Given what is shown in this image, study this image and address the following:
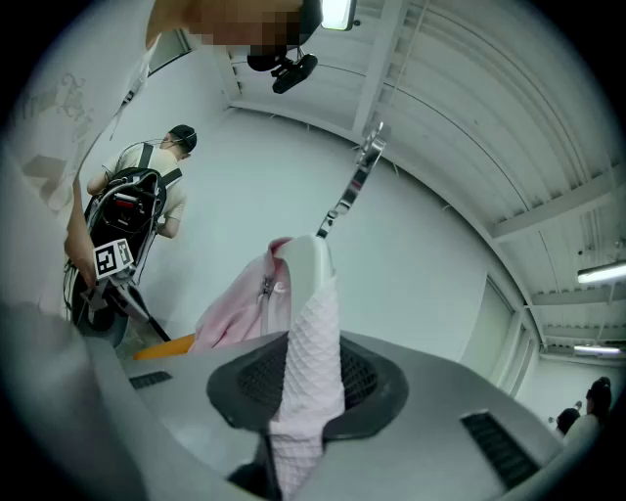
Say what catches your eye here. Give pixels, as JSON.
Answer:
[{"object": "metal hook", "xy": [357, 176]}]

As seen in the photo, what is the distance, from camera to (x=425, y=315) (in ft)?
4.019

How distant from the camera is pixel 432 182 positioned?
4.837ft

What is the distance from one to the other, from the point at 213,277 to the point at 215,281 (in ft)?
0.129

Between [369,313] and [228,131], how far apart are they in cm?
294.1

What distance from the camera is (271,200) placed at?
1398 millimetres

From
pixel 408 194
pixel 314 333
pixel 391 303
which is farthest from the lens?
pixel 408 194

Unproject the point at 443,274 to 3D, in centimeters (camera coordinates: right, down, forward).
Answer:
(149.3, 28.5, 138.3)

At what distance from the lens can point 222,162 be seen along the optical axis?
148.0cm

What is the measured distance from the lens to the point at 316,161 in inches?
63.49

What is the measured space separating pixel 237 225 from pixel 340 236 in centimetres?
96.6

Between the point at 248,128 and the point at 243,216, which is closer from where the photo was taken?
the point at 243,216

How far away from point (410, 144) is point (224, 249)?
7.651 ft

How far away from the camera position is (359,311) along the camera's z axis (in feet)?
3.879

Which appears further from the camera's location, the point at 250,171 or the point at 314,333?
the point at 250,171

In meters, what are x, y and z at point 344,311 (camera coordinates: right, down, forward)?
(0.253, 0.516, 1.169)

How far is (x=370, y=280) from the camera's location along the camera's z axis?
1.270 metres

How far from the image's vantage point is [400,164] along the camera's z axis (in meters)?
1.503
